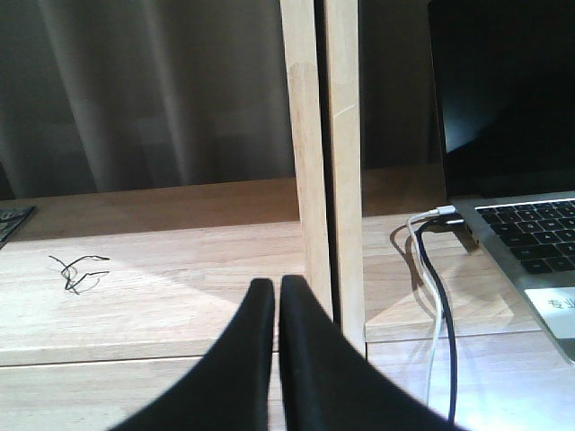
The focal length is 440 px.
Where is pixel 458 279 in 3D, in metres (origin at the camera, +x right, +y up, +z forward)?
(0.155, -0.071, 0.382)

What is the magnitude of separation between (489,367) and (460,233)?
0.433ft

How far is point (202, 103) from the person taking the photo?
0.655 metres

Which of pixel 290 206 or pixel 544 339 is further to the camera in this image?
pixel 290 206

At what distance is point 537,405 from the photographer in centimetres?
37.9

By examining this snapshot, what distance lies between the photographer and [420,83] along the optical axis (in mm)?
621

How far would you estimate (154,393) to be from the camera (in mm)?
372

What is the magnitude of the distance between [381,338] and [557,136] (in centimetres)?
30.9

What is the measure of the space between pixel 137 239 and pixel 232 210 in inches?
4.50

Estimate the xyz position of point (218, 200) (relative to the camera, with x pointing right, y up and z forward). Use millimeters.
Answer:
(-74, -5, 572)

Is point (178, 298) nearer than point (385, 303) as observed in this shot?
No

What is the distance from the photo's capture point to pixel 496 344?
1.143 ft

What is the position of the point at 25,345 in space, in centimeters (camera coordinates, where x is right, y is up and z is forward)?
(-20.2, -12.0, 36.3)

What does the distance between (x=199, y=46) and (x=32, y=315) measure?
402 millimetres

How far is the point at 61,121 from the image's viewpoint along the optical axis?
66.7cm

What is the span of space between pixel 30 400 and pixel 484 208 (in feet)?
1.491

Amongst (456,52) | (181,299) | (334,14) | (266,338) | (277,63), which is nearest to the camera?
(266,338)

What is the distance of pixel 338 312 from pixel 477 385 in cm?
13.3

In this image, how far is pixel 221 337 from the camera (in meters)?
0.087

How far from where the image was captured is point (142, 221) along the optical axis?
541mm

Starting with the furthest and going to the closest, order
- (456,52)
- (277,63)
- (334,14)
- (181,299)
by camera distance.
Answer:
(277,63) → (456,52) → (181,299) → (334,14)

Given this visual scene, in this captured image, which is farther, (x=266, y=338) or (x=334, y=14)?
(x=334, y=14)

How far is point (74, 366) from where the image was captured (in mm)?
362
